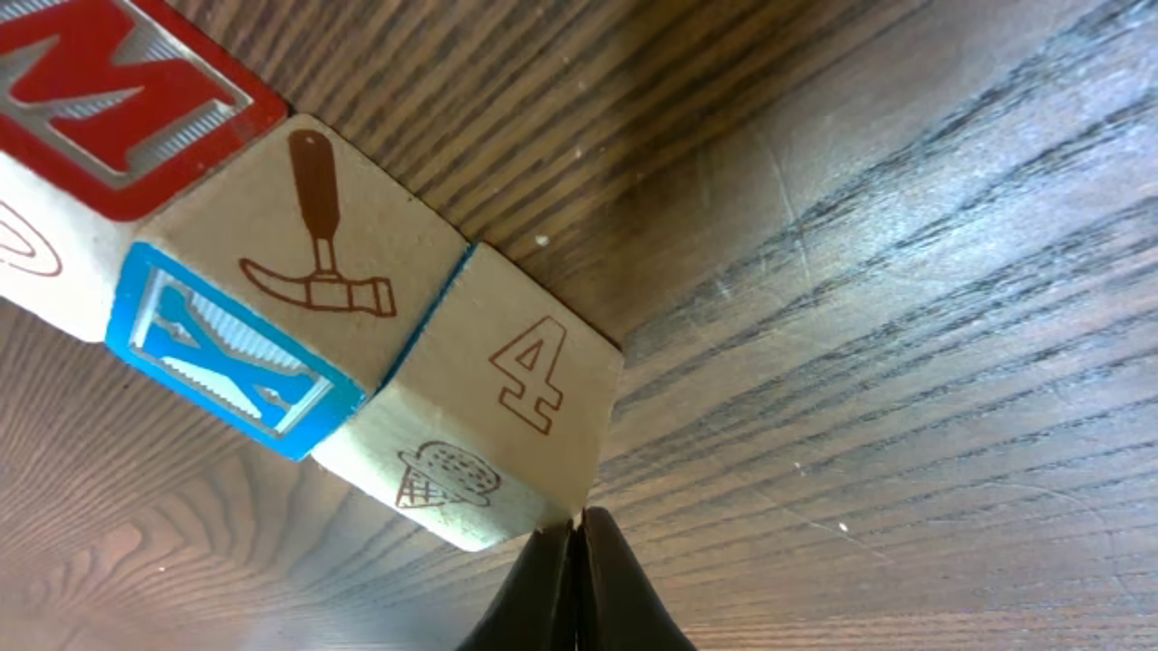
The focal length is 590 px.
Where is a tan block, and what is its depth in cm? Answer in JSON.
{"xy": [467, 445], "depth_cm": 7.8}
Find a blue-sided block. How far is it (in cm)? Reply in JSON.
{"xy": [187, 333], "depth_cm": 7.2}
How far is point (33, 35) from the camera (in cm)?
6.7
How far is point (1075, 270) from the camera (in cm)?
6.9
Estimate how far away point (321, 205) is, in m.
0.079
